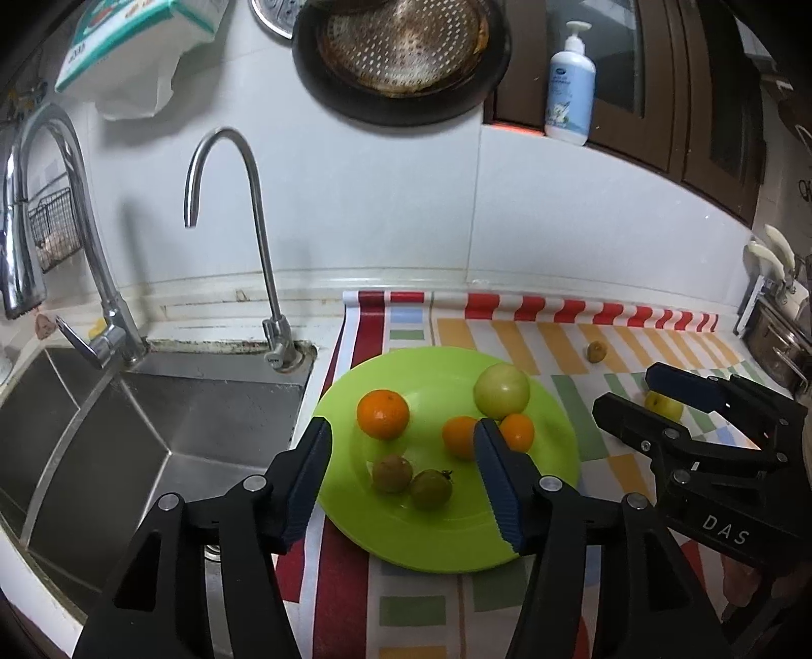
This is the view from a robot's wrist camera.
Operator: will need to grip the large green fruit at (503,388), how wide is it
Robot: 4.9 centimetres
Operator: Nearer to camera: the lime green plate at (458,536), or the large green fruit at (503,388)?
Robot: The lime green plate
Operator: Depth of the yellow-green fruit at (664,403) from the viewer?
Robot: 22.9 centimetres
